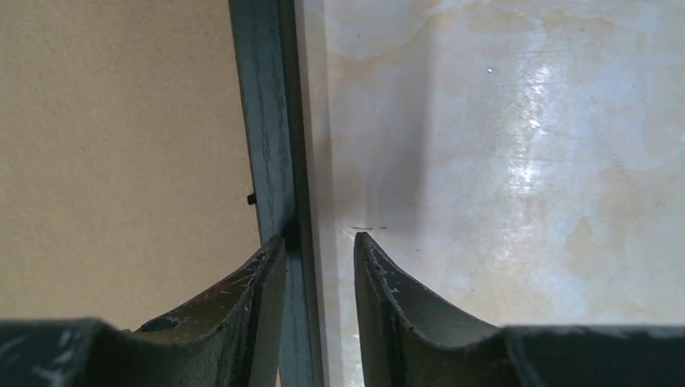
**Question:** Quick one: the surface at column 245, row 296 or the rail at column 262, row 94, which is farther out from the camera?
**Answer:** The rail at column 262, row 94

**Question:** Give an estimate of the distance between the surface at column 245, row 296 and the surface at column 46, row 135.
**Answer:** 5.5in

**Question:** Could you estimate how far the surface at column 182, row 161 is from the camera?
**Answer:** 6.4in

**Question:** Quick one: depth of the surface at column 325, row 237?
**Answer:** 6.5in

